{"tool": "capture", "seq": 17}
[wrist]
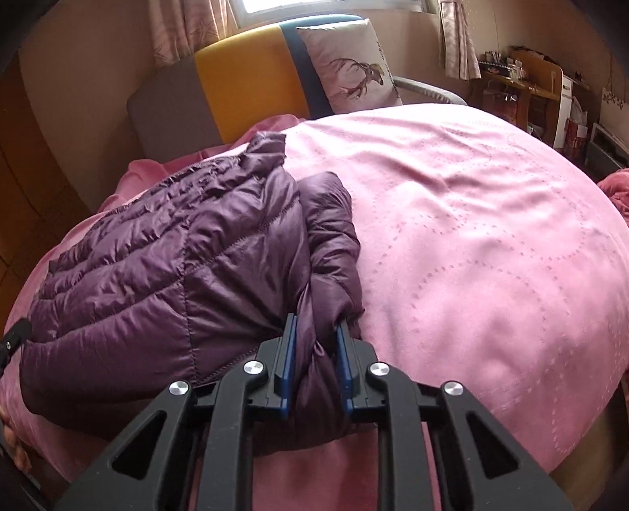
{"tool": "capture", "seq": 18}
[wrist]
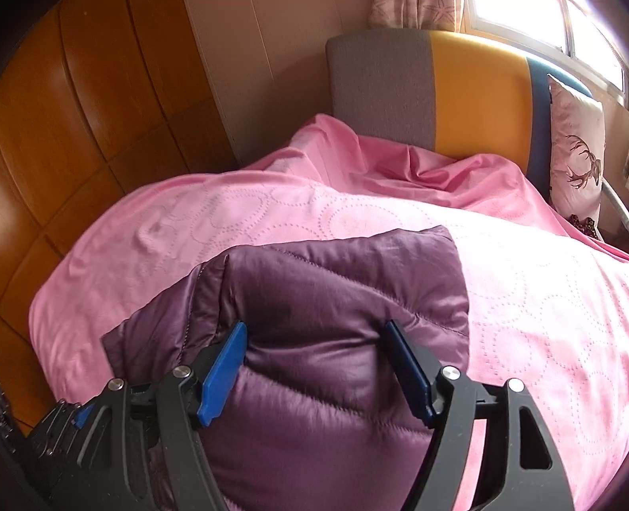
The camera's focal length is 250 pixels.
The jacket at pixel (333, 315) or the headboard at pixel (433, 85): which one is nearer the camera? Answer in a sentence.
Between the jacket at pixel (333, 315) and the headboard at pixel (433, 85), the lens is nearest to the jacket.

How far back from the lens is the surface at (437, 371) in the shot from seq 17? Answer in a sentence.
Measured from the camera, the surface at (437, 371) in the shot from seq 17 is 4.5 inches away.

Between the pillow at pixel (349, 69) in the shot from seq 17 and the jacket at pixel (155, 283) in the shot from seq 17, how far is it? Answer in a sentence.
The distance separating the jacket at pixel (155, 283) in the shot from seq 17 and the pillow at pixel (349, 69) in the shot from seq 17 is roughly 38.3 inches.

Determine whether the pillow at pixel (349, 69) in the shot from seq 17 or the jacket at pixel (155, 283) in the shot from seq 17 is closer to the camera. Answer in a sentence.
Looking at the pillow at pixel (349, 69) in the shot from seq 17 and the jacket at pixel (155, 283) in the shot from seq 17, the camera sits closer to the jacket.

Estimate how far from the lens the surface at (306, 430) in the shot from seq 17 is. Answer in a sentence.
The z-distance from the camera to the surface at (306, 430) in the shot from seq 17 is 3.7 inches.

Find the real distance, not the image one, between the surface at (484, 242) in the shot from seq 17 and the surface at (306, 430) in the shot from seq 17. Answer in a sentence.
The direct distance between the surface at (484, 242) in the shot from seq 17 and the surface at (306, 430) in the shot from seq 17 works out to 7.3 inches.

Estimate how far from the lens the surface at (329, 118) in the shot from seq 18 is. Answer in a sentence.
The range from the camera to the surface at (329, 118) in the shot from seq 18 is 28.5 inches.

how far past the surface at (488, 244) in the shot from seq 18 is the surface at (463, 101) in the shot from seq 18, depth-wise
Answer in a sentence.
The difference in camera distance, the surface at (463, 101) in the shot from seq 18 minus the surface at (488, 244) in the shot from seq 18, is 13.6 inches.

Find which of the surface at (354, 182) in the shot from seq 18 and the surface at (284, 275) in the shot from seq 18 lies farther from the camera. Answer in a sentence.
Of the surface at (354, 182) in the shot from seq 18 and the surface at (284, 275) in the shot from seq 18, the one with the larger depth is the surface at (354, 182) in the shot from seq 18.

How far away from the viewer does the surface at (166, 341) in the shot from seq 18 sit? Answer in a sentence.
The camera's distance to the surface at (166, 341) in the shot from seq 18 comes out to 4.2 inches.

